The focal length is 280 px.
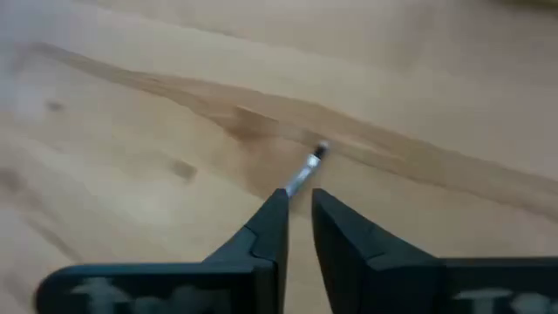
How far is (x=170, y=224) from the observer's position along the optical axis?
16.8 cm

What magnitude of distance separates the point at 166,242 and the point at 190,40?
0.446ft

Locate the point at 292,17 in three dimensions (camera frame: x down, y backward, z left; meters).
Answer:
(-0.086, -0.176, -0.009)

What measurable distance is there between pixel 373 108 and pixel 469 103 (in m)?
0.04

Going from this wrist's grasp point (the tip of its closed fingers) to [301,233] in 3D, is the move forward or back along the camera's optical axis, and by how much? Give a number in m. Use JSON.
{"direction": "forward", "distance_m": 0.034}

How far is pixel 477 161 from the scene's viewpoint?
0.412 ft

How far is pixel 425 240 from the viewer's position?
125mm

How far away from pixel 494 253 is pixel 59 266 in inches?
9.80

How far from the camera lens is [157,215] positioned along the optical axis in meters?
0.17

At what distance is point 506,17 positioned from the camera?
0.446ft

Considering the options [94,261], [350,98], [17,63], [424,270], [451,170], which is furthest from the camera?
[17,63]

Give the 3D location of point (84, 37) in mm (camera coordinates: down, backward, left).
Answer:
(-99, -240, 165)

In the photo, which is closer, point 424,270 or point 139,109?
point 424,270

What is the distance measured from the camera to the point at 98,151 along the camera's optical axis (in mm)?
202

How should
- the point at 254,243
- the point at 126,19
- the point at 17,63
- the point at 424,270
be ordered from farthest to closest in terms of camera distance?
1. the point at 17,63
2. the point at 126,19
3. the point at 254,243
4. the point at 424,270

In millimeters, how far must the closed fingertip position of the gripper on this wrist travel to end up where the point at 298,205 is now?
39

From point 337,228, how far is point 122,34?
23.6 centimetres

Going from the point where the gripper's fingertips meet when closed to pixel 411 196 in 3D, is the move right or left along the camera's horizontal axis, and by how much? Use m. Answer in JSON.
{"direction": "right", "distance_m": 0.051}

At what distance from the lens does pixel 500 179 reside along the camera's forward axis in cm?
12.1

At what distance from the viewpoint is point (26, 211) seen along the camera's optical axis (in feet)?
0.69

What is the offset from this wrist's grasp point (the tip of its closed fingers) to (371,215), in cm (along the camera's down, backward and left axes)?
(1.0, -2.5, -3.4)

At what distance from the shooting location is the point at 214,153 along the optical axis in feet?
0.56

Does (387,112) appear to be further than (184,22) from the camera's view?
No

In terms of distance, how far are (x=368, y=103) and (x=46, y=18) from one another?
0.31 m

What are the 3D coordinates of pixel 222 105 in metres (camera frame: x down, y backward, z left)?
(-0.030, -0.177, 0.034)

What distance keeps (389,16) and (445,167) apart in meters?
0.09

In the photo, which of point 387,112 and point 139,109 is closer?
point 387,112
